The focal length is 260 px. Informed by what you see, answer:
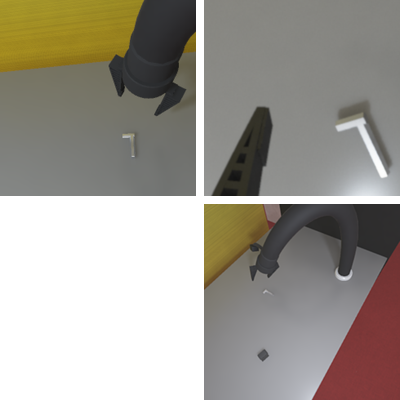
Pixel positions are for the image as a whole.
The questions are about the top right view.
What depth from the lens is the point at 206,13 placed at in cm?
22.8

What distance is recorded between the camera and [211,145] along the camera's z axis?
0.977 feet

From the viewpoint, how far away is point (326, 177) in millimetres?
243

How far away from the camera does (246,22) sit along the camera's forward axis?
21.3 cm

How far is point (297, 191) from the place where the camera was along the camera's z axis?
267 millimetres

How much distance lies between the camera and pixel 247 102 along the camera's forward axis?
246mm

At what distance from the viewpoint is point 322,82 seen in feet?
0.674

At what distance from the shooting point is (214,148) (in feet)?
0.978
